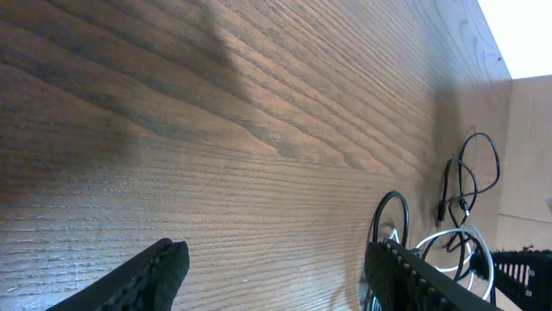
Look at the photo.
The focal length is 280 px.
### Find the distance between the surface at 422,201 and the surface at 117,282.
Around 405mm

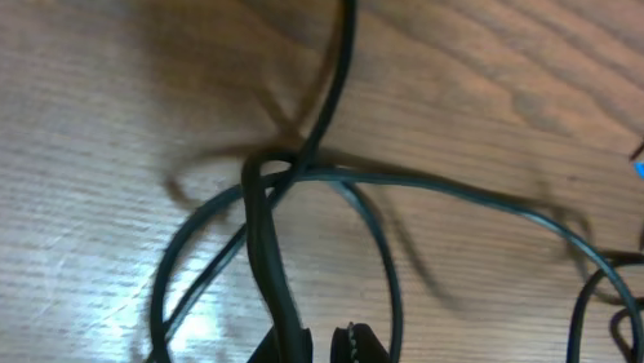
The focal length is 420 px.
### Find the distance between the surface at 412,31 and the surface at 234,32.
Around 63mm

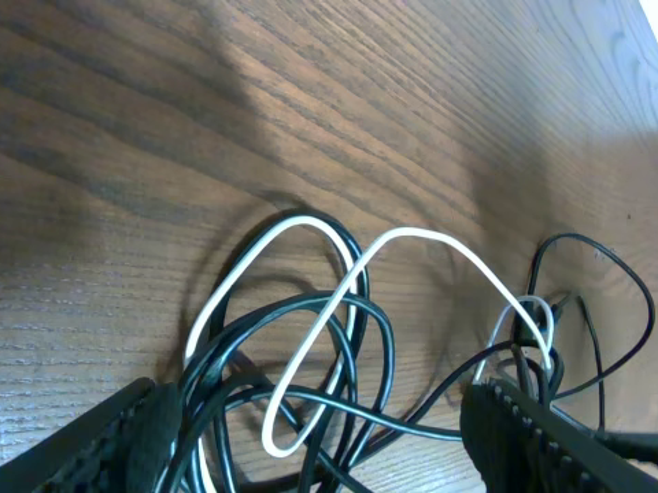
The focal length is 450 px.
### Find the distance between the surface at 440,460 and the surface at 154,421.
Around 235mm

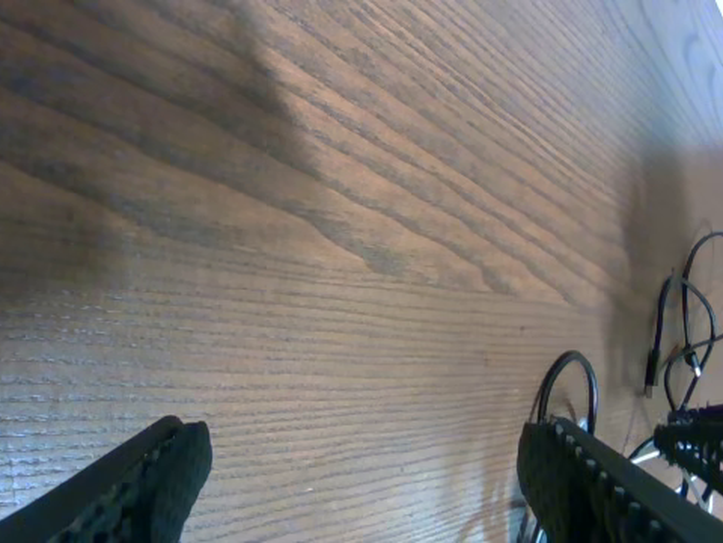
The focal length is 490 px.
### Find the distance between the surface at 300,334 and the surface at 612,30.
Around 322mm

